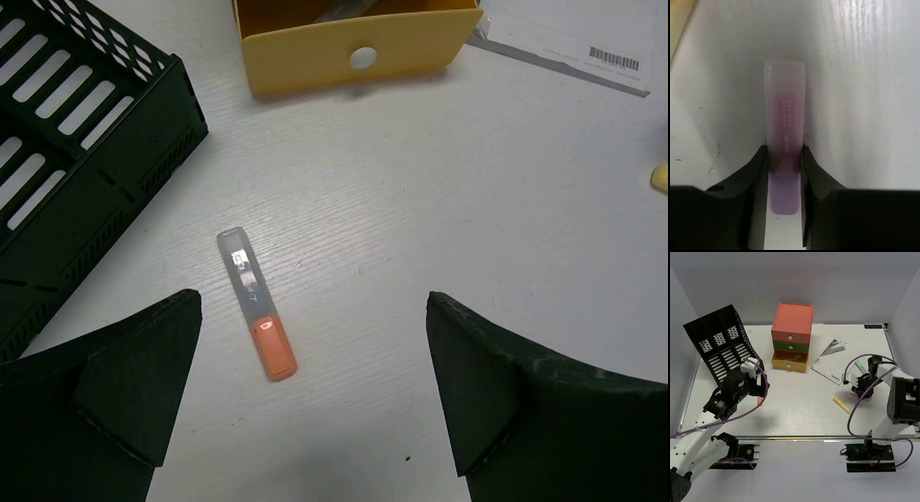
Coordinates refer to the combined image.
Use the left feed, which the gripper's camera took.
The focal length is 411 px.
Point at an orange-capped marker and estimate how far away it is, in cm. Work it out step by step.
Pixel: (257, 303)
Opposite edges: (229, 229), (285, 379)
Size in pixels = sqrt((285 - 229)^2 + (379 - 229)^2) = 160 px
Actual size: about 12.0 cm
Depth = focal length * actual size / size in pixels = 411 * 12.0 / 160 = 30.8 cm
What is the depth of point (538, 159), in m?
0.364
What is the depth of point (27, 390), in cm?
6.5
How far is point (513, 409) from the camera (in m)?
0.080
